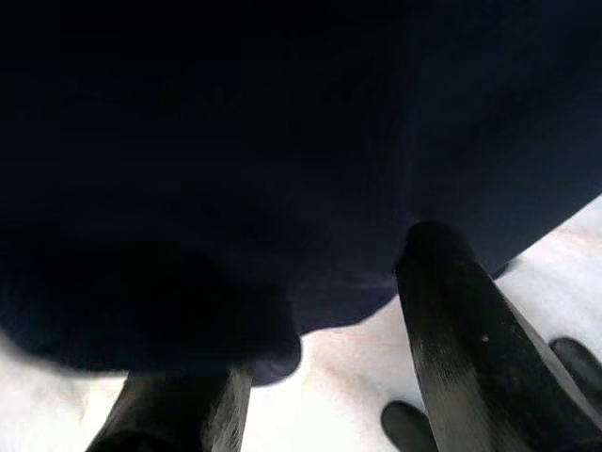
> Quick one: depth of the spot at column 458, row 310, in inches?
2.5 inches
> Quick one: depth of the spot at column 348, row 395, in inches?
24.1 inches
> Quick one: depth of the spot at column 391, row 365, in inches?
24.3 inches
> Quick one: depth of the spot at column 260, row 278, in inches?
2.8 inches
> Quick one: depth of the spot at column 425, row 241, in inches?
3.0 inches
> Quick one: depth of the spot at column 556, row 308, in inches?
24.5 inches
